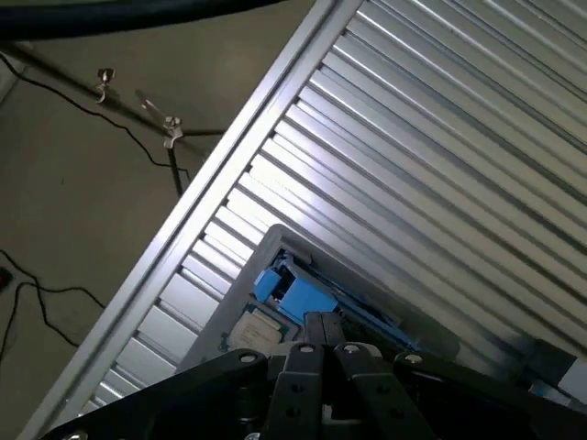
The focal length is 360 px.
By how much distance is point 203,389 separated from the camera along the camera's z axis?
0.293ft

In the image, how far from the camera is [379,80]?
346mm

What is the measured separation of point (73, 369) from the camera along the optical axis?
35.5cm

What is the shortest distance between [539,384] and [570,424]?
1.013 feet

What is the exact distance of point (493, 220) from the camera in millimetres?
345

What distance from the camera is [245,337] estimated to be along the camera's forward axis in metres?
0.33

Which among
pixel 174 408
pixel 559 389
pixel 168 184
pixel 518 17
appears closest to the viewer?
pixel 174 408

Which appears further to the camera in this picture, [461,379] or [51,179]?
[51,179]

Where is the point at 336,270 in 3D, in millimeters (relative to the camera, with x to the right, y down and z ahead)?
(41, 45, 344)

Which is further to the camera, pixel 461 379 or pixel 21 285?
pixel 21 285

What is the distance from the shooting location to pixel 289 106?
350 mm

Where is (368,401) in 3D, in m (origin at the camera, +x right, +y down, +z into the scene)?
(0.017, 0.039, 0.080)

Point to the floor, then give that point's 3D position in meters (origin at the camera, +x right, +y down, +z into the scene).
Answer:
(74, 230), at (-0.768, 0.023, 1.257)

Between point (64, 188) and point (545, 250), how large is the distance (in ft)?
4.62

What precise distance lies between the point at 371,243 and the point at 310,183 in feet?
0.27

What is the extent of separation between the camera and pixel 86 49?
1265 mm

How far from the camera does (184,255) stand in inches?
13.89

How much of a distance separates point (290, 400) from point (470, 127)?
1.120ft
